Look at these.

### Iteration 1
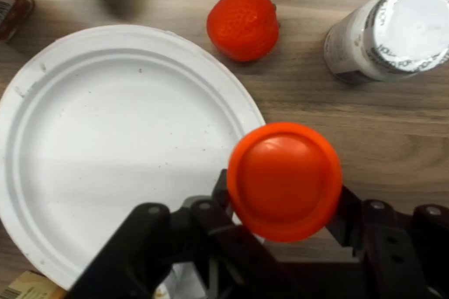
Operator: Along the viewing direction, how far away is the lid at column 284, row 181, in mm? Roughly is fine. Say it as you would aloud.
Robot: One hundred forty-seven millimetres
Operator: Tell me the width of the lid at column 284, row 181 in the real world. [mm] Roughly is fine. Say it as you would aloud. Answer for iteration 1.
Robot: Fifty-three millimetres

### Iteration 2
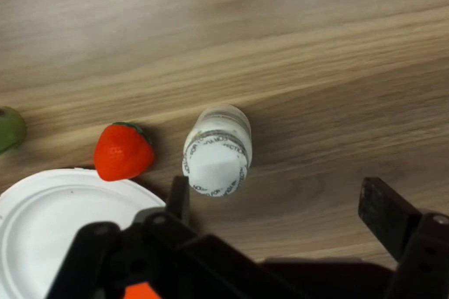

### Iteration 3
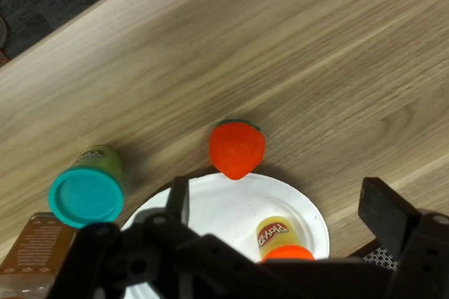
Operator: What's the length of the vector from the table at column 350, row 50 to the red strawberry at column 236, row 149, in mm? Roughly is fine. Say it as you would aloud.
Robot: One hundred twenty-eight millimetres
